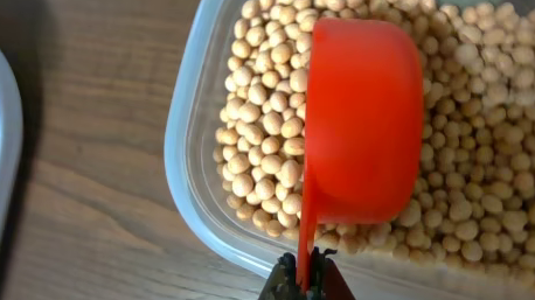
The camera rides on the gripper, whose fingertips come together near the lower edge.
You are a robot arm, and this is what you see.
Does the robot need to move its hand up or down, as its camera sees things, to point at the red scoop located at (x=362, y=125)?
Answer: up
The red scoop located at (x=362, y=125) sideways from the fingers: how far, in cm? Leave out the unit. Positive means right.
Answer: 1.7
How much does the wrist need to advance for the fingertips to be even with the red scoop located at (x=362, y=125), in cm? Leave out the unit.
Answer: 1.9
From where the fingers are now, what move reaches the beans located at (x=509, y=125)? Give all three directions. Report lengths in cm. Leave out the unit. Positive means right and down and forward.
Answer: 7.2, -2.9, 4.8
